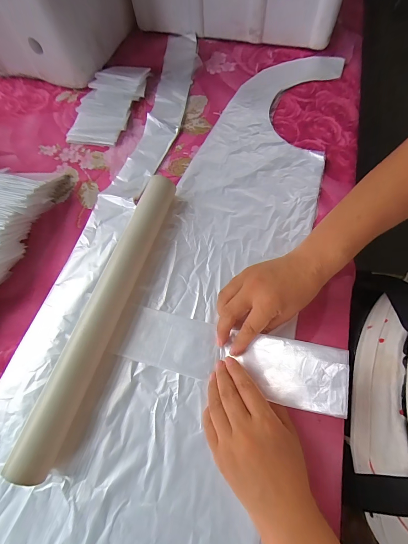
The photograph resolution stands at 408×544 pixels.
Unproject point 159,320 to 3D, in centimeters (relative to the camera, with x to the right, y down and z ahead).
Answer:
(-5.4, 5.8, 31.8)

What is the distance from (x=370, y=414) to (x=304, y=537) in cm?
13.1

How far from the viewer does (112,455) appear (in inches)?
10.39

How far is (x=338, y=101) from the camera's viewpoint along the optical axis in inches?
17.82

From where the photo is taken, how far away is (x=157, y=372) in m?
0.295

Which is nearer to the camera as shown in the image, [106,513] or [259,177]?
[106,513]

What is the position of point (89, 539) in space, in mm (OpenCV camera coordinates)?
(-104, 243, 239)

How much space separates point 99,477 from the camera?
0.845 ft

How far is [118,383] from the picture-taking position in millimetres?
292

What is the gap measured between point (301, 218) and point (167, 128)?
26.3 cm

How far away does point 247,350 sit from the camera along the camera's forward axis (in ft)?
0.932

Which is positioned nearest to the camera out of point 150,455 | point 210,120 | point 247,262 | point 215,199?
point 150,455

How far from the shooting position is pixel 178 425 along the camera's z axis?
0.898 ft

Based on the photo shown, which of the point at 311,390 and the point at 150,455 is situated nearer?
the point at 311,390

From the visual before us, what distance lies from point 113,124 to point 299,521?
0.540m

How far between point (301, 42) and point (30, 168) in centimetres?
54.3

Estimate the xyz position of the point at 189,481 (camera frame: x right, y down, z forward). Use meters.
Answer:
(-0.014, 0.202, 0.254)

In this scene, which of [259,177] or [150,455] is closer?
[150,455]

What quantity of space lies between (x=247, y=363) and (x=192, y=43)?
23.87 inches

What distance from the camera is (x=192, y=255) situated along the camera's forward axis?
352mm

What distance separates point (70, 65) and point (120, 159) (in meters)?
0.222

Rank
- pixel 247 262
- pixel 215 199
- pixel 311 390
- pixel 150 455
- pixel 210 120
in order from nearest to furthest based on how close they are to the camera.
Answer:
pixel 311 390 → pixel 150 455 → pixel 247 262 → pixel 215 199 → pixel 210 120

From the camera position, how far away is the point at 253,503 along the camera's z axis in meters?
0.212
